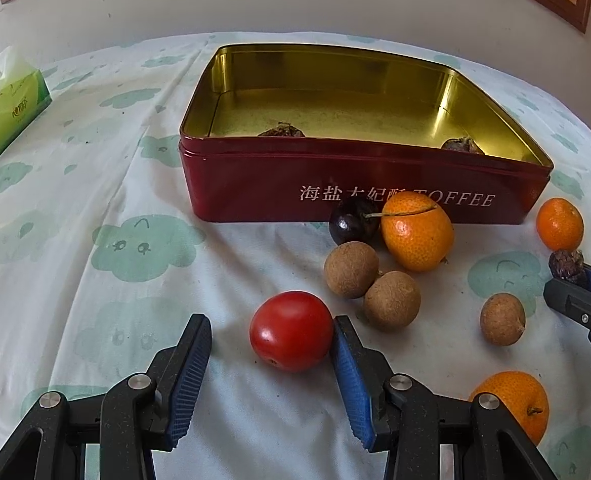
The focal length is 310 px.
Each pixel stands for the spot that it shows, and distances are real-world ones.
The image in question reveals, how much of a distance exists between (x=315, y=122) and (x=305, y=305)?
0.180m

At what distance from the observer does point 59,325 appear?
11.5cm

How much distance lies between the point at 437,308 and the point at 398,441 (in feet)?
0.313

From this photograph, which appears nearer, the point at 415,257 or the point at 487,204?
the point at 415,257

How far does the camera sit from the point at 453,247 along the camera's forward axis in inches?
6.51

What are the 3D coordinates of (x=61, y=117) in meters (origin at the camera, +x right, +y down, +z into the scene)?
(-0.254, -0.137, 0.251)

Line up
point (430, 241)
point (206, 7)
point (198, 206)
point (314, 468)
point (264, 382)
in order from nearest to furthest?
point (314, 468) < point (264, 382) < point (430, 241) < point (198, 206) < point (206, 7)

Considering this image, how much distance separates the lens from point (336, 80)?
275 millimetres

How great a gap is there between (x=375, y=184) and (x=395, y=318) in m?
0.068

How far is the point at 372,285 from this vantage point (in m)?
0.129

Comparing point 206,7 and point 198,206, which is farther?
point 206,7

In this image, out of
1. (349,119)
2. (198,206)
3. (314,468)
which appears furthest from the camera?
(349,119)

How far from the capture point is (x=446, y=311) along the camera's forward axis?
0.139 meters

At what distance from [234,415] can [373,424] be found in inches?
2.35

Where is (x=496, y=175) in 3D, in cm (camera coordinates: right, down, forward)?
(11.7, -3.7, 15.0)

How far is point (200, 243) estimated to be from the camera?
0.154 metres

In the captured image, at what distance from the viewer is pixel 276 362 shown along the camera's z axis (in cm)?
10.4

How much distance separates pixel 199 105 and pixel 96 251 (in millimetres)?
108

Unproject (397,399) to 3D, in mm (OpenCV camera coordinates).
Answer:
(28, 42, 72)

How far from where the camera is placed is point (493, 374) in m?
0.117

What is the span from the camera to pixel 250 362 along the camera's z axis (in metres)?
0.117

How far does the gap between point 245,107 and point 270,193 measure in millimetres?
141

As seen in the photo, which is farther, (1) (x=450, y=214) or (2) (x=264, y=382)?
(1) (x=450, y=214)
